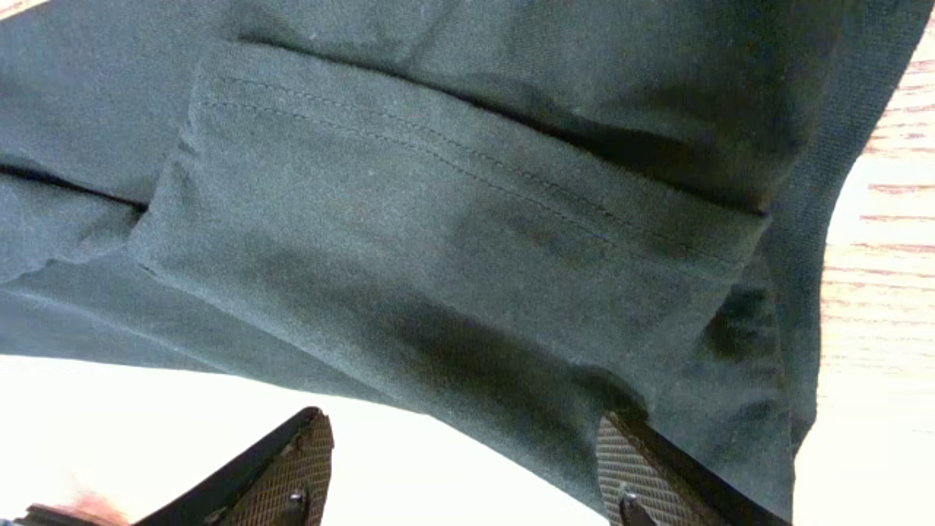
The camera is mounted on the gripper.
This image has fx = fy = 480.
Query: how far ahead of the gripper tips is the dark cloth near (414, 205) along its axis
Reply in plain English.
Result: The remaining forward travel before the fingers are even with the dark cloth near (414, 205) is 0.08 meters.
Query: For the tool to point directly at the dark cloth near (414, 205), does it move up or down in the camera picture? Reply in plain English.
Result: The gripper, to aim squarely at the dark cloth near (414, 205), must move in the image up.
